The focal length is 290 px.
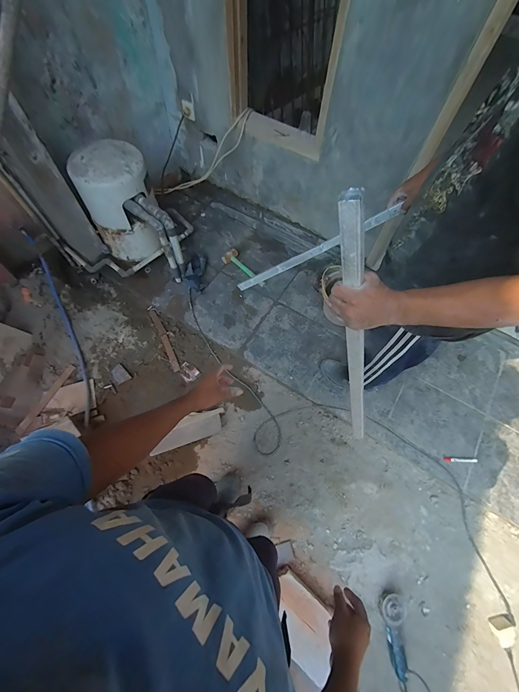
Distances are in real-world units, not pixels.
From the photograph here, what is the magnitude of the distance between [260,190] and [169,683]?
78.06 inches

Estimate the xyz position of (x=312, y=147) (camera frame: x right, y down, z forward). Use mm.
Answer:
(257, -968, 1428)

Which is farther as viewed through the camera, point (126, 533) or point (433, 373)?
point (433, 373)

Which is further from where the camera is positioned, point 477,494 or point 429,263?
point 477,494

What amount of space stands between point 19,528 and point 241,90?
188.5 cm

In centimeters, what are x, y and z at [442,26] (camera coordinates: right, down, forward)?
(57.3, -100.1, 91.8)

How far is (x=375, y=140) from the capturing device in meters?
1.232

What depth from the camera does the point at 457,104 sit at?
1.035 m

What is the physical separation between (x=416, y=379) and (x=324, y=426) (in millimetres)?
533

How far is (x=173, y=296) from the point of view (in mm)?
1698

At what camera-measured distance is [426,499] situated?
4.332 ft

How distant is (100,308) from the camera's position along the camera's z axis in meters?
1.592

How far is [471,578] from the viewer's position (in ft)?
4.040

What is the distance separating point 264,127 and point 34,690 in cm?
186.6

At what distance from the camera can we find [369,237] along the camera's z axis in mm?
1603

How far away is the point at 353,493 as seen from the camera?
1314 millimetres

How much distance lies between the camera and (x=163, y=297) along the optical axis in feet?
5.584

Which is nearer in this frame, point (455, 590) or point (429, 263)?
point (429, 263)

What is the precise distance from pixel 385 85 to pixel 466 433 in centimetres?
151.4

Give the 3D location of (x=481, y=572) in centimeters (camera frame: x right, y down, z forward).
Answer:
(92.9, 94.7, 122.5)

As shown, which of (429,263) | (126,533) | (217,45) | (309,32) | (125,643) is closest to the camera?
(125,643)

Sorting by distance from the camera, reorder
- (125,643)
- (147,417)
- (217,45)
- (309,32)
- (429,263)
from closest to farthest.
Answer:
(125,643), (147,417), (429,263), (217,45), (309,32)

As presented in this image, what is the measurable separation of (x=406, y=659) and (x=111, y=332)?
197.6 centimetres
